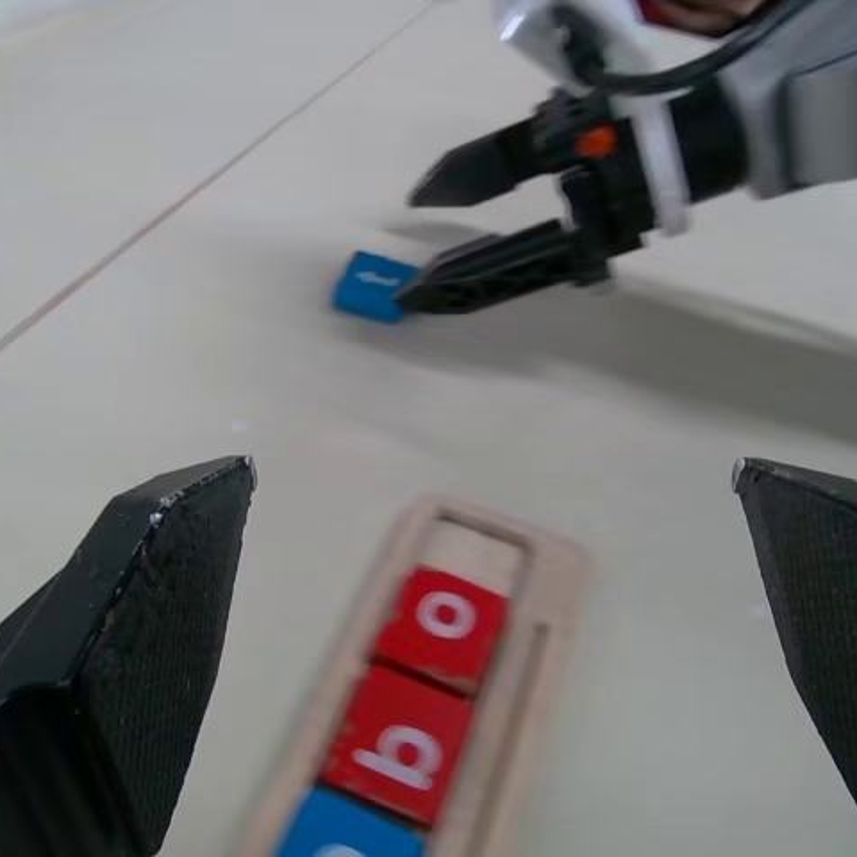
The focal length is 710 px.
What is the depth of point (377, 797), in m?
0.17
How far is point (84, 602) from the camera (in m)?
0.06
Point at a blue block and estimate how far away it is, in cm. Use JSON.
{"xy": [370, 284], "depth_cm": 28.8}
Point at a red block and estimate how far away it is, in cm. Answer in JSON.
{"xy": [393, 750], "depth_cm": 17.4}
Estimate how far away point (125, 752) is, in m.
0.06
